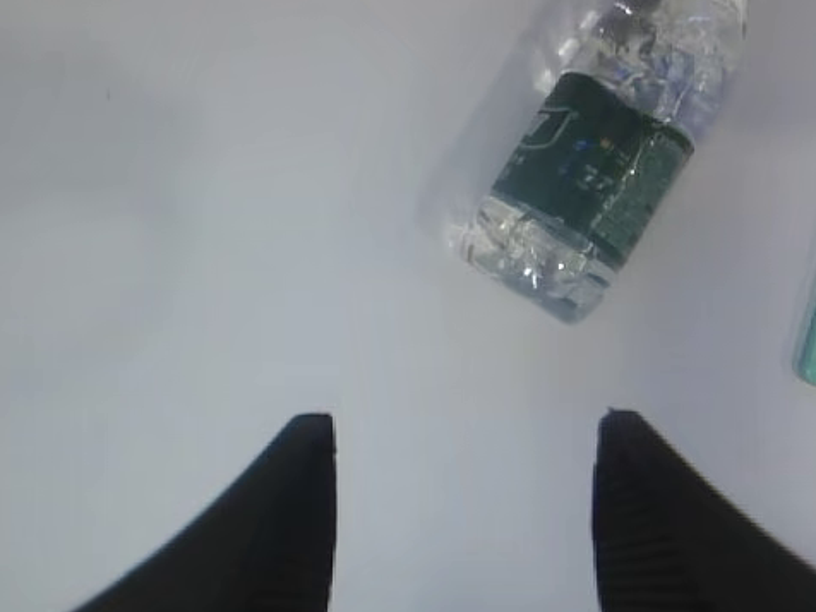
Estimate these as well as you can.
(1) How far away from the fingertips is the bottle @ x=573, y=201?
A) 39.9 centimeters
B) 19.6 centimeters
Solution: B)
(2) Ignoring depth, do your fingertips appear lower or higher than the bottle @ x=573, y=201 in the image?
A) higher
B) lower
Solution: B)
